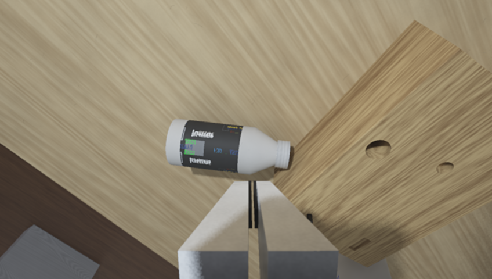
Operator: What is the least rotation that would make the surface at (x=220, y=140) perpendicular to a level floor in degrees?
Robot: 36 degrees
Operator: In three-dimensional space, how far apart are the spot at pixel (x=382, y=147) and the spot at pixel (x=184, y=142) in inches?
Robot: 7 inches
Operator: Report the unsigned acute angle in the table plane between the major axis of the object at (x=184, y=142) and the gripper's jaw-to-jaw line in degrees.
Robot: 3 degrees
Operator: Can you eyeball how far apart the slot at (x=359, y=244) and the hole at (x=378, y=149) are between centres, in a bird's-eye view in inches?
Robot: 5 inches
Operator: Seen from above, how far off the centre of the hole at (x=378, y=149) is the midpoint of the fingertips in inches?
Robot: 4 inches
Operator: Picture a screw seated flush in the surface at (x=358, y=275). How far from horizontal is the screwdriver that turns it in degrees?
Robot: 0 degrees
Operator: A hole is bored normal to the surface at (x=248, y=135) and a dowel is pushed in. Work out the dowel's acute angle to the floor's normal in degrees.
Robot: 74 degrees
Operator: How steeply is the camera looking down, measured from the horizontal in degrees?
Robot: 54 degrees
